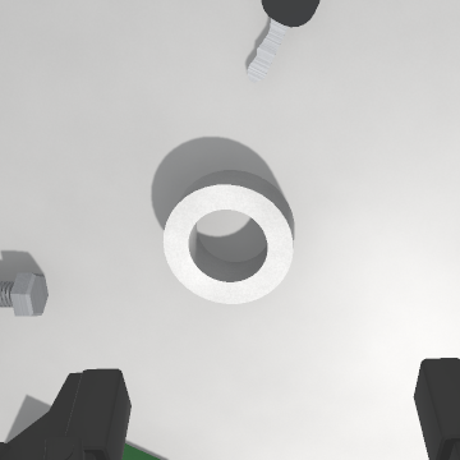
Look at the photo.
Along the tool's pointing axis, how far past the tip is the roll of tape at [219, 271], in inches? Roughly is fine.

Approximately 4in.

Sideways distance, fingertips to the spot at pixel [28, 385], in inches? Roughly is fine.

Roughly 5in to the left.

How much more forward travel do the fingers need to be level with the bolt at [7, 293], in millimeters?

Something like 108mm.

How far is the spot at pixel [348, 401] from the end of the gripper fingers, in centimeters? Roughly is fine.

About 17cm straight-line.

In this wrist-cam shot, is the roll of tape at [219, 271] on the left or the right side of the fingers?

From what I can see, left.

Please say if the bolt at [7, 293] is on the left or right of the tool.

I'm going with left.

